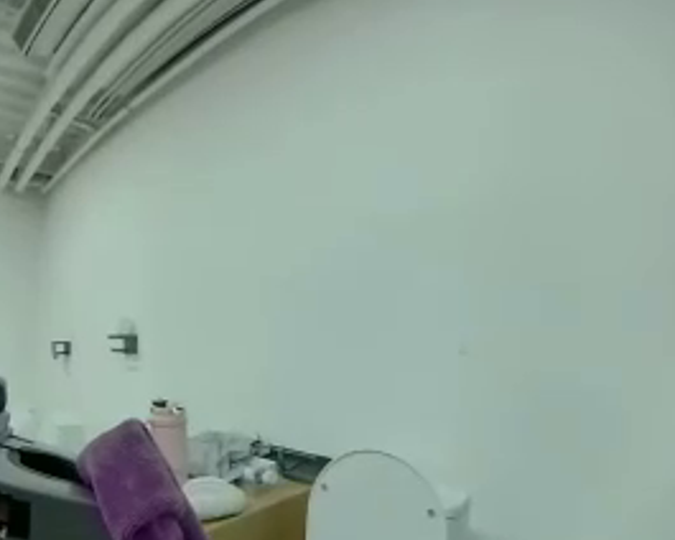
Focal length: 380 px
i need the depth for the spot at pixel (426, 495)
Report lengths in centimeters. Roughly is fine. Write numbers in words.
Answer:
sixty-four centimetres
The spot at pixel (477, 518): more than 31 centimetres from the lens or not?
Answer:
yes
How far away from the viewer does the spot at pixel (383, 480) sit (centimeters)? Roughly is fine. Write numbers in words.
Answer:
seventy centimetres
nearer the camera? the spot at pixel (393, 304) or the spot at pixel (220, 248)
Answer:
the spot at pixel (393, 304)
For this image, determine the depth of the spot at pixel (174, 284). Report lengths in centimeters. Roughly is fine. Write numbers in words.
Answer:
one hundred eighty-one centimetres
